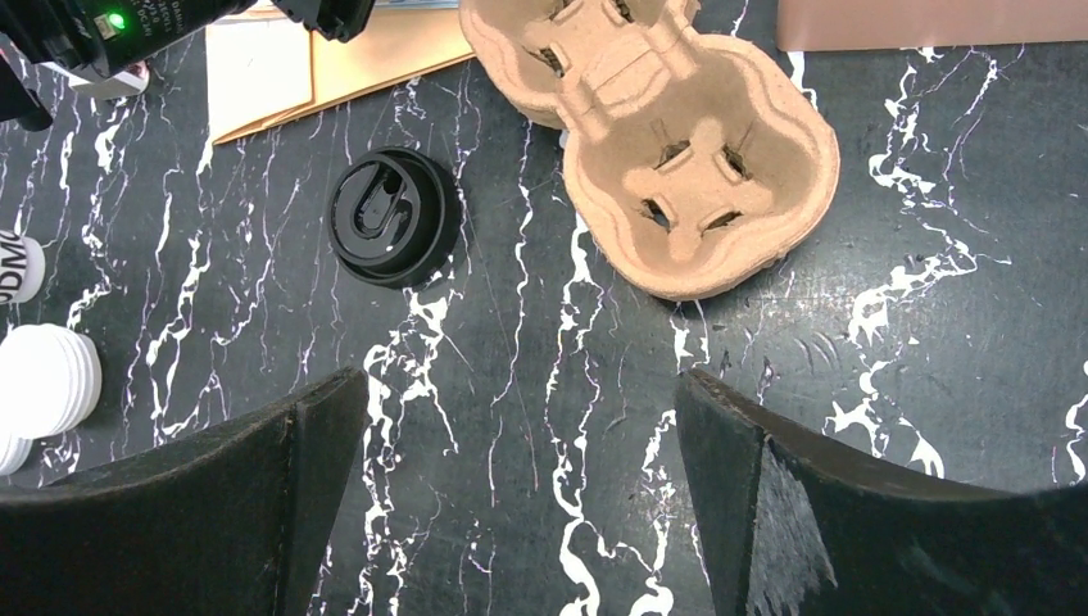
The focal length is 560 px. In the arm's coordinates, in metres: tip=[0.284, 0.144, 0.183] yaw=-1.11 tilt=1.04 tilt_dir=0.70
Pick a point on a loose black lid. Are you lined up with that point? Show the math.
Loose black lid: at (391, 218)
Going straight down, the gripper lands at: (643, 379)
Error right in the picture ≈ -0.142 m
Error up in the picture ≈ 0.098 m
Picture right, in the arm's axes = (cos(yaw), sin(yaw)) = (cos(-1.11), sin(-1.11)) = (0.445, -0.896)
Picture up, in the arm's axes = (-sin(yaw), cos(yaw)) = (0.896, 0.445)
Move = error right * picture right + error up * picture up = -0.142 * (0.445, -0.896) + 0.098 * (0.896, 0.445) = (0.025, 0.171) m
New position = tip + move = (0.284, 0.144) + (0.025, 0.171) = (0.309, 0.315) m
Distance to move = sqrt(0.025^2 + 0.171^2) = 0.173 m
Lined up (within 0.02 m)? 0.173 >= 0.02, so no
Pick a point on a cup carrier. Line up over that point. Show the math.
Cup carrier: at (669, 128)
Going straight down, the gripper lands at: (643, 379)
Error right in the picture ≈ 0.026 m
Error up in the picture ≈ 0.121 m
Picture right, in the arm's axes = (cos(yaw), sin(yaw)) = (cos(-1.11), sin(-1.11)) = (0.445, -0.896)
Picture up, in the arm's axes = (-sin(yaw), cos(yaw)) = (0.896, 0.445)
Move = error right * picture right + error up * picture up = 0.026 * (0.445, -0.896) + 0.121 * (0.896, 0.445) = (0.120, 0.031) m
New position = tip + move = (0.284, 0.144) + (0.120, 0.031) = (0.404, 0.175) m
Distance to move = sqrt(0.120^2 + 0.031^2) = 0.124 m
Already lined up (within 0.02 m)? 0.124 >= 0.02, so no
